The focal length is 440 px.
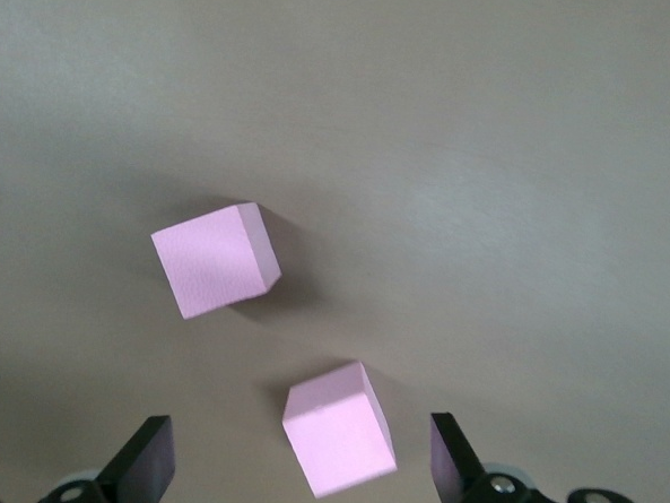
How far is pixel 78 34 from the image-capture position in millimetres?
315

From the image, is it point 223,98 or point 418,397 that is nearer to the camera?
point 223,98

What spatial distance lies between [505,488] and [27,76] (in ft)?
1.284

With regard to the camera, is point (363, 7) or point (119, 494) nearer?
point (119, 494)

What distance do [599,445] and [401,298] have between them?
0.202 meters

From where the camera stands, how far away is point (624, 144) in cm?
31.6

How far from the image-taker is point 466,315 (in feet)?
1.102

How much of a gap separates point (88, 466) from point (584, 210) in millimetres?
449

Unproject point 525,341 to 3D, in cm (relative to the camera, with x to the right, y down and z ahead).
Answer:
(14.8, 7.0, 33.8)

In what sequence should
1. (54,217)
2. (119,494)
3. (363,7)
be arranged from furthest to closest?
1. (54,217)
2. (363,7)
3. (119,494)

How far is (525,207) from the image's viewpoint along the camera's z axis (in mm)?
324

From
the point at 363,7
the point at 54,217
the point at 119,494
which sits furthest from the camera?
the point at 54,217

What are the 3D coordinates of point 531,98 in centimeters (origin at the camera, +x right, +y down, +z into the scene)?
(14.0, -10.9, 31.3)

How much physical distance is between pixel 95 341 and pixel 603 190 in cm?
40.8

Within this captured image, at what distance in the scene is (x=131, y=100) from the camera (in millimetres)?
320

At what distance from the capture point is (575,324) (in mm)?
335

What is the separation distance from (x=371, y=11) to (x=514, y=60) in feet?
0.350

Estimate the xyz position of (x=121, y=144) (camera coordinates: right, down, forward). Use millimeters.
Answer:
(-160, -80, 325)

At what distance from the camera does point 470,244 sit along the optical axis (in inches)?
12.93

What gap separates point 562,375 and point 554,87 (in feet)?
0.712

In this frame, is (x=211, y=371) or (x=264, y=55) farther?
(x=211, y=371)

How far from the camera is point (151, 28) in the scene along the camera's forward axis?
0.313m

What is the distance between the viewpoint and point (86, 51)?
1.038 ft
